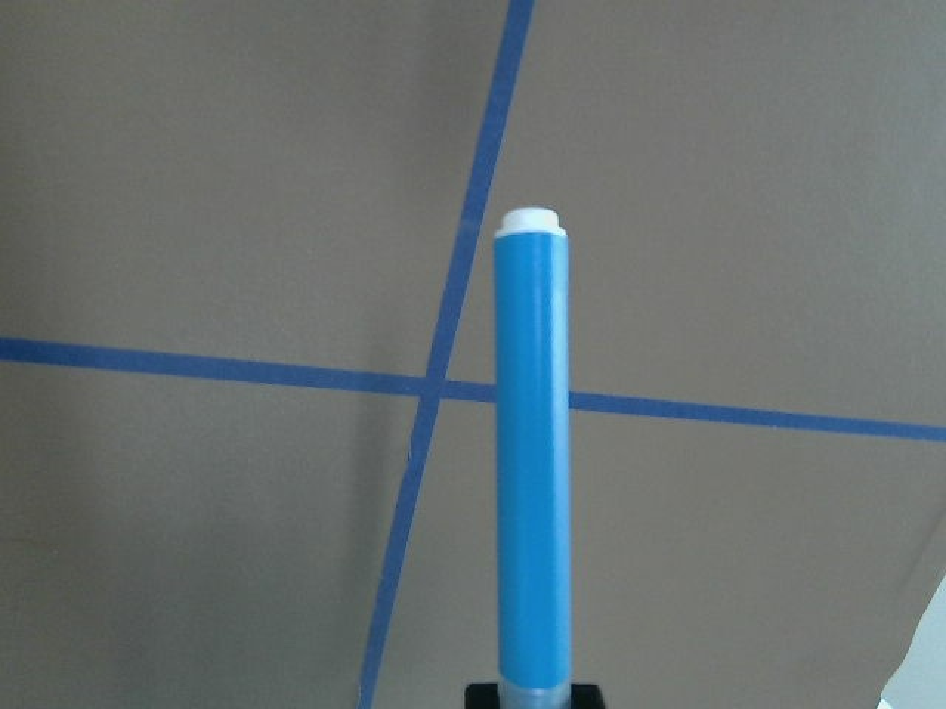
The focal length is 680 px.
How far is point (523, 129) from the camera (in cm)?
28.4
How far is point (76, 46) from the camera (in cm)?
23.2
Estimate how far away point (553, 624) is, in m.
0.129
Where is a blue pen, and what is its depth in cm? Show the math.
Position in the image: (529, 247)
Edge pixels: (499, 458), (568, 457)
Apparent size = √((568 - 499)² + (458 - 457)²) = 69 px
Actual size ≈ 1.3 cm
Depth = focal length · actual size / apparent size = 680 · 1.3 / 69 = 12.8 cm
